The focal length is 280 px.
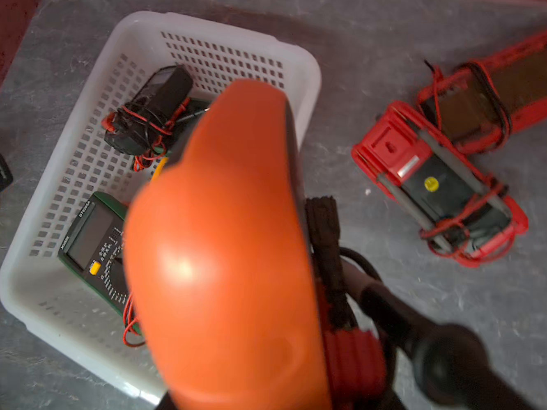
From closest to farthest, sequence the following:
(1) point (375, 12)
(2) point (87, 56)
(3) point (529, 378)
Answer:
(3) point (529, 378) → (1) point (375, 12) → (2) point (87, 56)

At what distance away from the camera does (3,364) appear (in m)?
0.410

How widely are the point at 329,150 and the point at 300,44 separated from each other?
0.523ft

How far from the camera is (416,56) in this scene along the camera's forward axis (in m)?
0.363

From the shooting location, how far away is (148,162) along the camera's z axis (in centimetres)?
38.1

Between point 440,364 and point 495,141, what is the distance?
325 mm

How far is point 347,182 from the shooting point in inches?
14.01

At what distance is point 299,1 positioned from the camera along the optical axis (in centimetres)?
41.1

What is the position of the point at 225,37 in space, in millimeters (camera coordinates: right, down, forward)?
(-54, -175, 307)

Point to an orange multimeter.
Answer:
[230,234]

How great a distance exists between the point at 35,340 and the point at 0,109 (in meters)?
0.377

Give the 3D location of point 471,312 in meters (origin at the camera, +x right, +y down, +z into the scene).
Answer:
(0.222, 0.112, 0.307)

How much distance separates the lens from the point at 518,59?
0.976 feet

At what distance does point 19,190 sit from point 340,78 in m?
0.531

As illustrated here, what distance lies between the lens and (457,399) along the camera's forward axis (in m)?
0.065

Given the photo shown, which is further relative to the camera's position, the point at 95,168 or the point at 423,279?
the point at 95,168

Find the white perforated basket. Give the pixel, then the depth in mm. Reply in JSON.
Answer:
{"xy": [212, 29], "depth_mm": 307}

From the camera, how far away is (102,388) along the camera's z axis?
0.241 ft

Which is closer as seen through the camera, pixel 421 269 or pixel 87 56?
pixel 421 269
